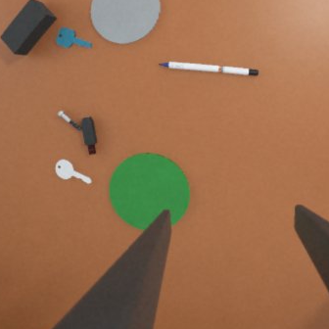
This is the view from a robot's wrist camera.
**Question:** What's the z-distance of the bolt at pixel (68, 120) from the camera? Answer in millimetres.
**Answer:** 409 mm

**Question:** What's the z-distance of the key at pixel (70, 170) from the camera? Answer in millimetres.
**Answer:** 430 mm

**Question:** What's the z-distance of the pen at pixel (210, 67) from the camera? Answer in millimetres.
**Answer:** 374 mm

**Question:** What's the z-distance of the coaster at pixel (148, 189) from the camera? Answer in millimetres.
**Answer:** 423 mm

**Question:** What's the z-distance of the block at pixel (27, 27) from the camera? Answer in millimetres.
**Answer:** 361 mm

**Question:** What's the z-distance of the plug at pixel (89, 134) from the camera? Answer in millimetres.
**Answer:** 405 mm

